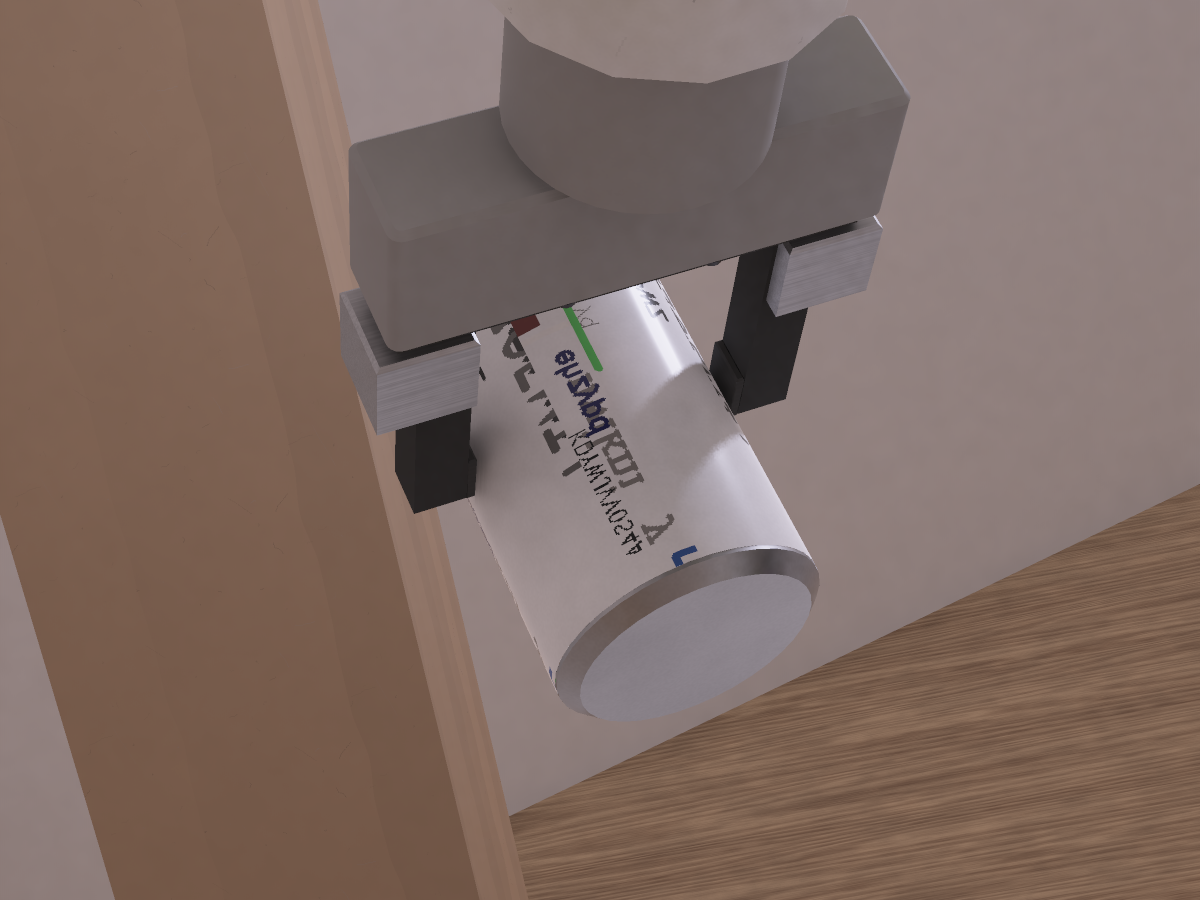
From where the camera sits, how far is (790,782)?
9.656ft

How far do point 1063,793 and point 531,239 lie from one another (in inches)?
95.62

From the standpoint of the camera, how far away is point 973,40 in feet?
10.546

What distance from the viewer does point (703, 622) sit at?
20.51 inches

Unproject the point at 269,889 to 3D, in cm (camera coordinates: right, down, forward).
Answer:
(-19.4, 25.8, 136.5)

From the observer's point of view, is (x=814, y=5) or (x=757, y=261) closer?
(x=814, y=5)

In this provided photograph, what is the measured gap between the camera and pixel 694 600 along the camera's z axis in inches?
20.09

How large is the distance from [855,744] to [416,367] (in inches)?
101.56

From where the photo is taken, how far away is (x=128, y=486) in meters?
1.285

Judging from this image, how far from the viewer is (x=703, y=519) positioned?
512mm

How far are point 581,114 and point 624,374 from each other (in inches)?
4.42

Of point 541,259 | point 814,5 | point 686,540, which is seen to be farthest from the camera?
point 686,540

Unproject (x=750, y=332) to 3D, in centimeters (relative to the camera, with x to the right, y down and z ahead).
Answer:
(3.5, -2.7, 54.1)

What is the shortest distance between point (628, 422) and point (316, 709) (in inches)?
32.87

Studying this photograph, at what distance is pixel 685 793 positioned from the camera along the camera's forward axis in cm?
297.1

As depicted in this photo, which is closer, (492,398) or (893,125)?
(893,125)

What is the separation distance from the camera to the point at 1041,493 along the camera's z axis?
3.429 metres

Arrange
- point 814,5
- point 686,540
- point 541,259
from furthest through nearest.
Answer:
point 686,540, point 541,259, point 814,5

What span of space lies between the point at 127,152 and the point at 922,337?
2146 mm

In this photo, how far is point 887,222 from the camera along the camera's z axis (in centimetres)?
318.5

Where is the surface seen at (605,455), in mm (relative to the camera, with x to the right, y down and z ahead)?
(1, 1, 521)

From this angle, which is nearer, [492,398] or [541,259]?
[541,259]

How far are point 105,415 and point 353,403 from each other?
5.35 inches
